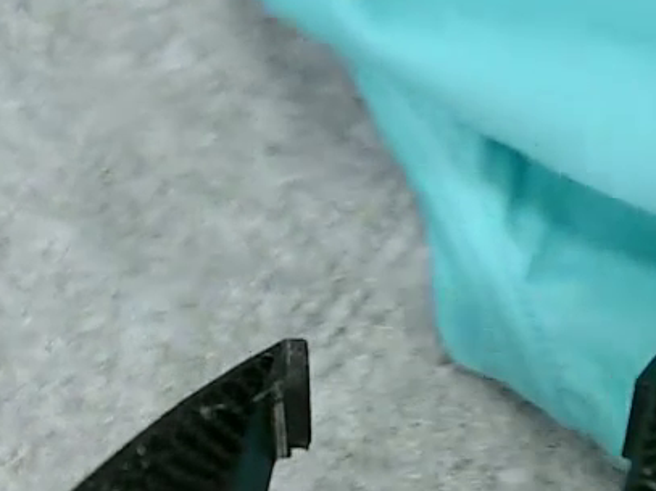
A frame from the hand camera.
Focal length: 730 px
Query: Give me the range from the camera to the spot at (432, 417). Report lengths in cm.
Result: Approximately 19cm.
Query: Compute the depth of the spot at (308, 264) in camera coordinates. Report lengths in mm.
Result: Maybe 188mm.
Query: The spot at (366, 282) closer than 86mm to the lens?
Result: No
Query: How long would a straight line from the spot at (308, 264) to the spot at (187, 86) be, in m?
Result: About 0.05m apart.
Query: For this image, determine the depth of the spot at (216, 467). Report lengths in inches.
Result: Estimated at 4in.
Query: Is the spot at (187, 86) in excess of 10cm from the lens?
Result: Yes
